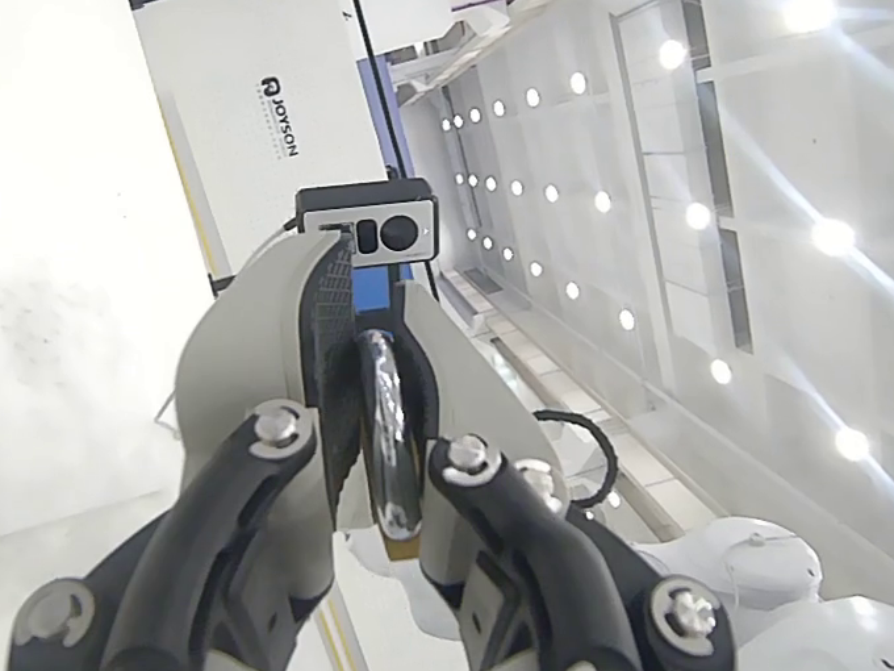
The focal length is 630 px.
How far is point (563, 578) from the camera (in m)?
0.07
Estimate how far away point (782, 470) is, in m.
5.07
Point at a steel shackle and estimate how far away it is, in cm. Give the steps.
Position in the image: (380, 428)
Opposite edges: (379, 331), (402, 543)
Apparent size = √((402 - 379)² + (543 - 331)²) = 213 px
Actual size ≈ 3.6 cm
Depth = focal length · actual size / apparent size = 630 · 3.6 / 213 = 10.6 cm
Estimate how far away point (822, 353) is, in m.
4.42
